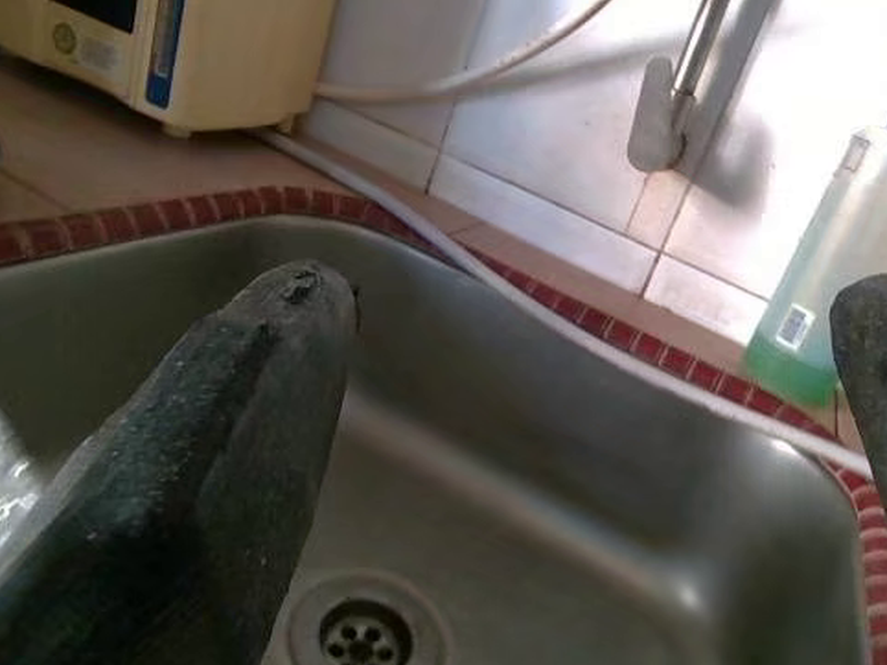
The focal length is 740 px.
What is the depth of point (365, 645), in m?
0.41
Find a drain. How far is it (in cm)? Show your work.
Location: (365, 640)
Endpoints: (289, 641), (442, 641)
Size in pixels = 442 - 289 = 153 px
Actual size ≈ 8.4 cm
Depth = focal length × actual size / size in pixels = 740 × 8.4 / 153 = 40.6 cm
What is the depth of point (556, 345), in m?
0.47
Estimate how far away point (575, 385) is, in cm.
46.8
